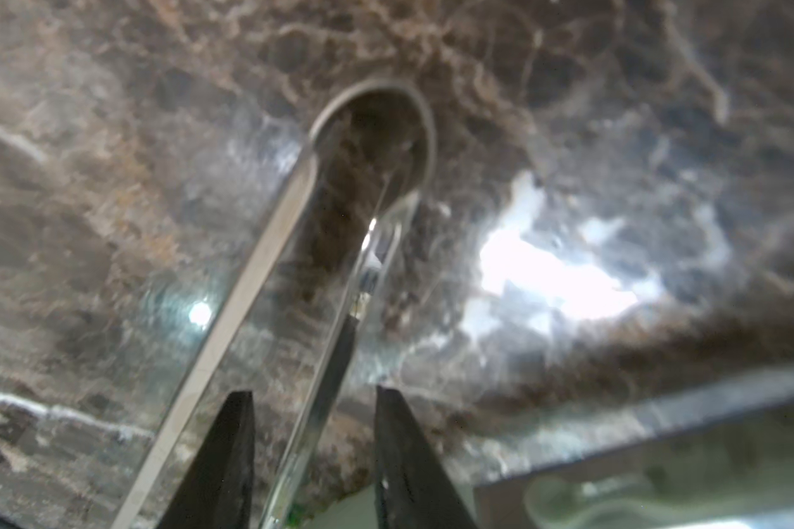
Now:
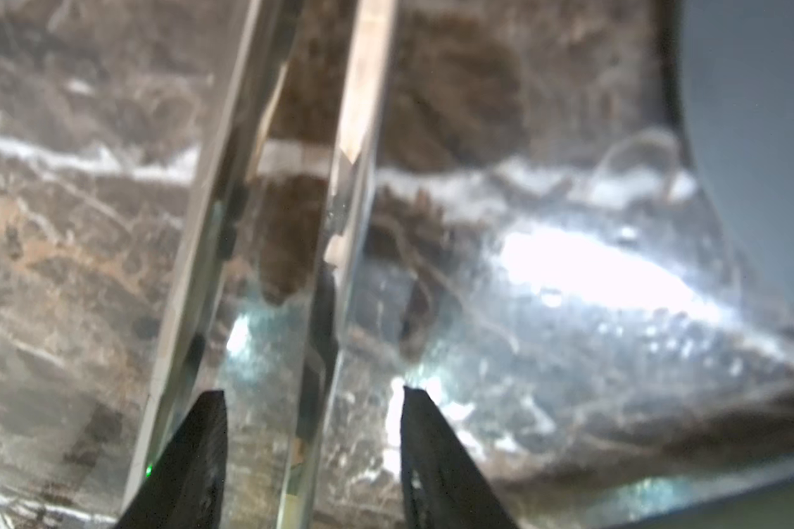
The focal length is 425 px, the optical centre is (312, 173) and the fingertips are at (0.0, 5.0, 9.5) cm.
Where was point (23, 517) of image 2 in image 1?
out of view
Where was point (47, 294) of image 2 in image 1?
[39, 30]
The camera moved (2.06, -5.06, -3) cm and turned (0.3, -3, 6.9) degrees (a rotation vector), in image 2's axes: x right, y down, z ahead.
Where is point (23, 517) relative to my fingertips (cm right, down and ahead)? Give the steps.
Match in image 1: out of view, so can't triangulate
Depth ≈ 20.3 cm
Right of the camera ≈ -13.9 cm
Down from the camera ≈ 15.4 cm
Offset = (right, down, depth) − fingertips = (-13.9, 15.4, 20.3) − (0.0, 5.0, 9.5) = (-13.9, 10.4, 10.8) cm
Would the fingertips close on that exact spot? no
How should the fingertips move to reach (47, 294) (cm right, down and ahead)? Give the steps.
Match in image 1: (39, 30)
Lens distortion: small
Corrected for the turn = (39, 30) rotated by (-0.3, 3, -6.9) degrees = (55, 68)
Parallax in y = 68 − 294 = -226 px
Pixels from centre = 68 − 173 = -105 px
Depth = (focal length × move down − pixels from centre × move ahead) / parallax = (425 × (-5.06) − (-105) × (-3)) / (-226) = (-2150.5 − 315) / (-226) = -2465.5 / (-226) = 10.9 cm
Right of the camera ≈ -6.8 cm
Down from the camera ≈ 2.9 cm
Offset = (right, down, depth) − fingertips = (-6.8, 2.9, 10.9) − (0.0, 5.0, 9.5) = (-6.8, -2.1, 1.4) cm
Would the fingertips close on that exact spot? no
